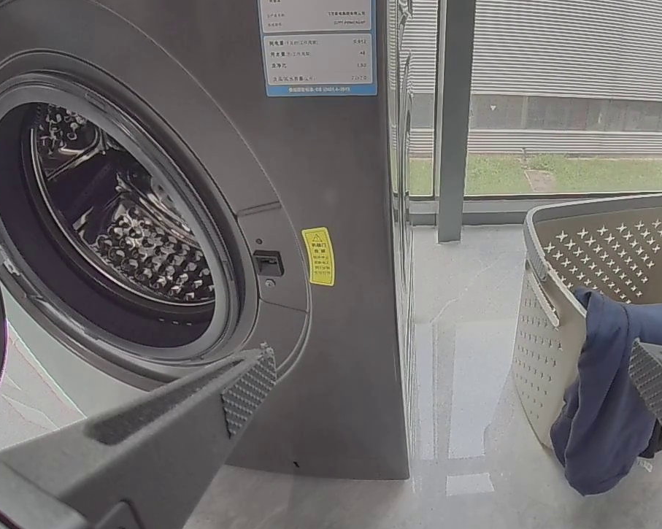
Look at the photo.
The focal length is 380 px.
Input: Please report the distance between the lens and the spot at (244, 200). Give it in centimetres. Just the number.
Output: 28.1
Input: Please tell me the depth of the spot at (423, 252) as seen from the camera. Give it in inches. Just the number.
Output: 40.5
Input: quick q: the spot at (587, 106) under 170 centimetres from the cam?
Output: Yep.
